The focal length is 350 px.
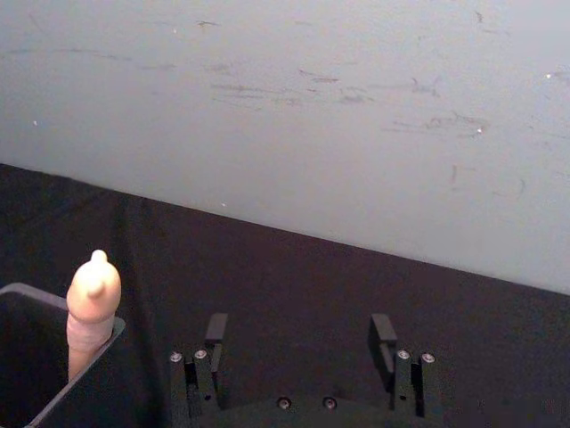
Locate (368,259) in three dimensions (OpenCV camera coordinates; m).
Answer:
(0.093, 0.050, 0.385)

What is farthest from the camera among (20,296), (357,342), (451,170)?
(451,170)

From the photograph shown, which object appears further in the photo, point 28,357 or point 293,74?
point 293,74

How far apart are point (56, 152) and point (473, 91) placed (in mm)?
528

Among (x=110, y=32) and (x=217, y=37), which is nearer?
(x=217, y=37)

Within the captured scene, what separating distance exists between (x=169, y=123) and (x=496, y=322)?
1.323 ft

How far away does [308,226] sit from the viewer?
429mm

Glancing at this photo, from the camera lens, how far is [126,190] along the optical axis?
0.491 m

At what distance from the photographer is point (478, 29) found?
284 mm

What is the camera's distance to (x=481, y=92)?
305mm

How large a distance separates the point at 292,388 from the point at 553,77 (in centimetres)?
32.3

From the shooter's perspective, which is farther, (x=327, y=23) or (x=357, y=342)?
(x=327, y=23)

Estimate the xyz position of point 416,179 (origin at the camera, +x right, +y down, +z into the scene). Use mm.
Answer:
(137, -36, 361)

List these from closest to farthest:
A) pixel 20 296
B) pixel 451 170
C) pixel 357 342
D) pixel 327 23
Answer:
pixel 20 296
pixel 357 342
pixel 327 23
pixel 451 170

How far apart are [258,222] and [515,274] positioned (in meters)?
0.297

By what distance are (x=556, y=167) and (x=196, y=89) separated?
363mm

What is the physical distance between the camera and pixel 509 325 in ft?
1.037

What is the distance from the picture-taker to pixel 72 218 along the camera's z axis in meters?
0.420

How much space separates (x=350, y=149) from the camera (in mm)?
367

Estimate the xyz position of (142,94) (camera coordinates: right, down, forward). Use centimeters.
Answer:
(-16.4, -14.0, 40.9)

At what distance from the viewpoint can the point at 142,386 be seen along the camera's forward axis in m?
0.250

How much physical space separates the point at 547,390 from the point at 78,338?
1.054ft

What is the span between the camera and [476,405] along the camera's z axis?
25.3 centimetres
